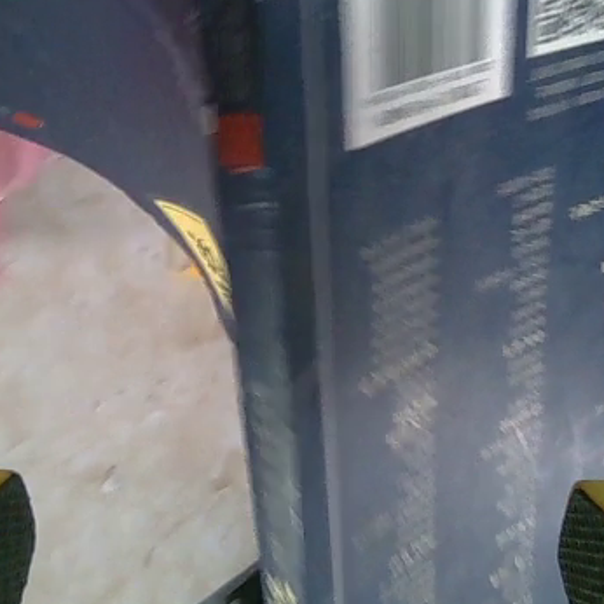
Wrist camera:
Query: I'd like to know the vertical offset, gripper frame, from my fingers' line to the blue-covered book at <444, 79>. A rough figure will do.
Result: Up: 2 in
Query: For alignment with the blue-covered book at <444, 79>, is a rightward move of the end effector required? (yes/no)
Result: Yes
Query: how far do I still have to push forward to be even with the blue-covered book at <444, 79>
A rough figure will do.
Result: ~1 in
